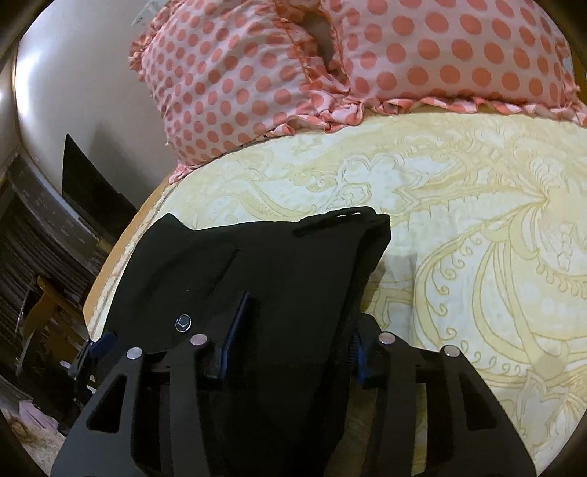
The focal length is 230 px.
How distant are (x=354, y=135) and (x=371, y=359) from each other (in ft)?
0.815

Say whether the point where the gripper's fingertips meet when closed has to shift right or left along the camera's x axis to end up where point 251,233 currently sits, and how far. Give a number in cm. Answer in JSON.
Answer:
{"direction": "left", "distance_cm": 3.2}

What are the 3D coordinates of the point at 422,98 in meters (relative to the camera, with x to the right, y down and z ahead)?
(0.170, -0.184, 0.217)

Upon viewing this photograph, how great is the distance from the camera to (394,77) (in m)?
0.215

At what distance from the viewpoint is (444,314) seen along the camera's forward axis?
9.4 cm

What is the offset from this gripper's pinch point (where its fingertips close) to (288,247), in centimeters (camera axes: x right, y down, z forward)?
(-0.4, -3.1, 1.0)

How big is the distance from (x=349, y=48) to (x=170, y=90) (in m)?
0.390

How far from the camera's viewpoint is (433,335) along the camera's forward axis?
0.089m

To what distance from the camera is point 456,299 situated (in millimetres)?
96

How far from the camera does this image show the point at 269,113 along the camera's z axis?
1.116 feet

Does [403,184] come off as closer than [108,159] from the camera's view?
Yes

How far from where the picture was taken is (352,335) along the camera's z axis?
88mm

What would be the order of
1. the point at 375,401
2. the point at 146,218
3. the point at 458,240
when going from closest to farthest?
the point at 375,401, the point at 458,240, the point at 146,218

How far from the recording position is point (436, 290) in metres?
0.104

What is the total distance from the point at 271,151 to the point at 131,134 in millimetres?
761

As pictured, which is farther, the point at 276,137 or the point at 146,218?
the point at 146,218

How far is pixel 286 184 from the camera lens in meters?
0.249

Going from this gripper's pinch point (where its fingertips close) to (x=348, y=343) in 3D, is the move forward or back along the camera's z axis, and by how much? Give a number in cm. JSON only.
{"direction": "back", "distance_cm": 4.4}

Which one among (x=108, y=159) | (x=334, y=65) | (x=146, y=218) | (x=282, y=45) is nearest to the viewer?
(x=282, y=45)

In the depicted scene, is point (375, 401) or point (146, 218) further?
point (146, 218)

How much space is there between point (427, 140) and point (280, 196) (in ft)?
0.552

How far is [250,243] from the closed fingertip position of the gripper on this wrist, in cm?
5.6

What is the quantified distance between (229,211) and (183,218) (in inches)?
4.64

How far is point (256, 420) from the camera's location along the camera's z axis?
0.067m

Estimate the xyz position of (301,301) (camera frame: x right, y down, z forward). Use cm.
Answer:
(0.4, 3.0, 10.6)

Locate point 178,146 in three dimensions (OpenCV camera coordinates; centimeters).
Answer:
(-28.0, -22.6, 47.1)

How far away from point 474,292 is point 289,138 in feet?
1.049
